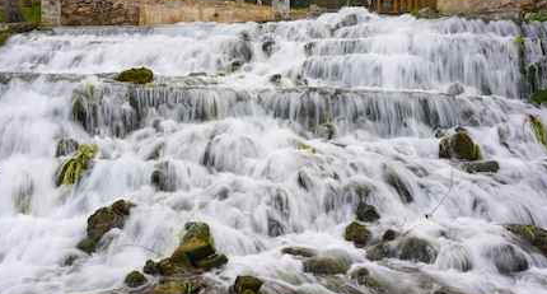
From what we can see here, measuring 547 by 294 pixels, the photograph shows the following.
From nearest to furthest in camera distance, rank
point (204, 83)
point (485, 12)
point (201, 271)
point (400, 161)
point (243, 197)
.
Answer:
point (201, 271)
point (243, 197)
point (400, 161)
point (204, 83)
point (485, 12)

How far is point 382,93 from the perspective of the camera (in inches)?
322

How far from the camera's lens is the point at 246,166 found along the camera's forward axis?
6430mm

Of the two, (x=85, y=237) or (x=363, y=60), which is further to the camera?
(x=363, y=60)

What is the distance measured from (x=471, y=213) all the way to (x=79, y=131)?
17.7 feet

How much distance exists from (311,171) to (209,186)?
1.27 m

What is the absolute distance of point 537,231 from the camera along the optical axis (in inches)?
195

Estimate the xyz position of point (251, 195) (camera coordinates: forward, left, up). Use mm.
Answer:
(5693, 259, -560)

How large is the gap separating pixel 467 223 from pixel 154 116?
4.68m

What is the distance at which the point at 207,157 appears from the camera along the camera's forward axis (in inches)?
259

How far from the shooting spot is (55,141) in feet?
21.9

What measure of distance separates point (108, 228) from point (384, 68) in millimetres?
6967

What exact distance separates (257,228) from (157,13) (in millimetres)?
14833

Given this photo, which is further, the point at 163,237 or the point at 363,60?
the point at 363,60

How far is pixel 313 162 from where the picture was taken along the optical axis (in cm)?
637

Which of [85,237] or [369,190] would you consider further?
[369,190]

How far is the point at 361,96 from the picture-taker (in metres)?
8.10

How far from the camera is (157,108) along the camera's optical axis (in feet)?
25.1

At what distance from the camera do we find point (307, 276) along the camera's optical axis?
14.0 feet

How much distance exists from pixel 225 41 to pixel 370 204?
7559mm

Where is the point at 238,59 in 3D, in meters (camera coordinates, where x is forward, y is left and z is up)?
(11.70, 0.83, 2.08)

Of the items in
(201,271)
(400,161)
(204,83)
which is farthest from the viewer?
(204,83)

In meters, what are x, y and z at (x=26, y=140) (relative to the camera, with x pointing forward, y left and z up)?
(6.74, 3.41, 0.09)
